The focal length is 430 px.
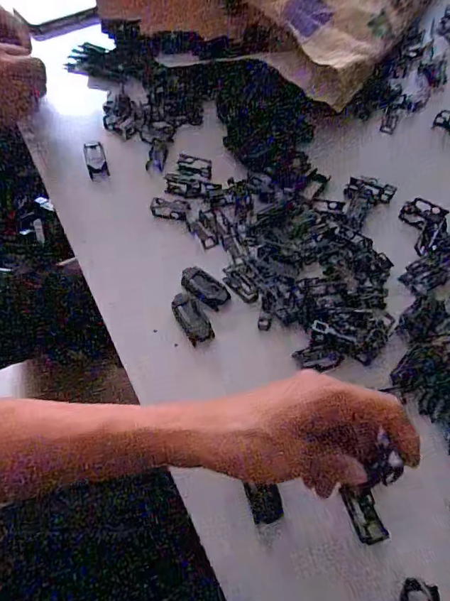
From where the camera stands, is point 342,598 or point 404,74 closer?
point 342,598

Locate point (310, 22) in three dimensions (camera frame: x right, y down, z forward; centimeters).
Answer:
(10.8, -35.0, 53.9)

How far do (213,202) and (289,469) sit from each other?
0.300 m

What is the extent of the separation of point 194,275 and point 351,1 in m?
0.445

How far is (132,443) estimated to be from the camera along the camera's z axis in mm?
254

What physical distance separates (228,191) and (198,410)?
11.14 inches

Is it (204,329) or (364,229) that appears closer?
(204,329)

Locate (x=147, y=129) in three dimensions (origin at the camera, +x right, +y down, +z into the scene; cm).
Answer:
(-9.6, -21.1, 52.8)

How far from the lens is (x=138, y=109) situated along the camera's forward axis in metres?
0.546

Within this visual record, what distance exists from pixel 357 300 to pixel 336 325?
1.49 inches

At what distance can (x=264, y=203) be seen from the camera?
0.463 m

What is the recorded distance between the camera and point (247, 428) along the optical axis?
0.789 feet

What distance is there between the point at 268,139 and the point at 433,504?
0.404 metres

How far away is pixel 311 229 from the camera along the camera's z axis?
44.8 centimetres

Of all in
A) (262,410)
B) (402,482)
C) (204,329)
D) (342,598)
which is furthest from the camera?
(204,329)

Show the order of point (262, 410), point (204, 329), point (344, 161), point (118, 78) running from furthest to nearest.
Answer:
point (118, 78) > point (344, 161) > point (204, 329) > point (262, 410)

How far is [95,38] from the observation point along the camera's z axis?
0.611 m

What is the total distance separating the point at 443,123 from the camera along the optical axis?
563mm

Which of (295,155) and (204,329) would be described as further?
(295,155)

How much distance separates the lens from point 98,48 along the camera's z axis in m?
0.606

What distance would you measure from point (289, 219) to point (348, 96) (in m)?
0.195

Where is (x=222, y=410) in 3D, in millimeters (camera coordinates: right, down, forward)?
(-1, 65, 252)

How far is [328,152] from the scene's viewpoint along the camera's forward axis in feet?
1.678
